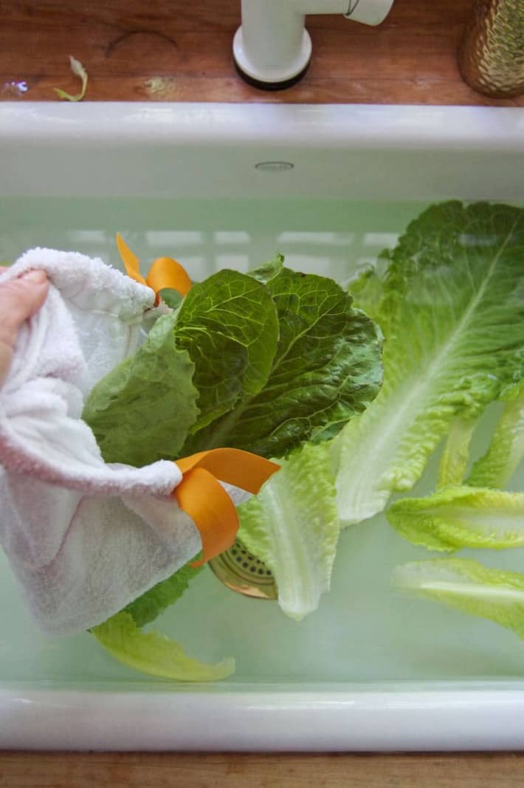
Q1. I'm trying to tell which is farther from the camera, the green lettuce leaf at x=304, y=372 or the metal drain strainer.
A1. the metal drain strainer

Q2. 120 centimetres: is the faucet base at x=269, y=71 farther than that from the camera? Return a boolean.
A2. false

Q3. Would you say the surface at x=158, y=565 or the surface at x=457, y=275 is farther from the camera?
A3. the surface at x=457, y=275

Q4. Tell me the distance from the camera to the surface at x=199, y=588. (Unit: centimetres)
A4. roughly 79.8 centimetres

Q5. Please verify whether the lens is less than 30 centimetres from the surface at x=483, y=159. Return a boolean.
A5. false

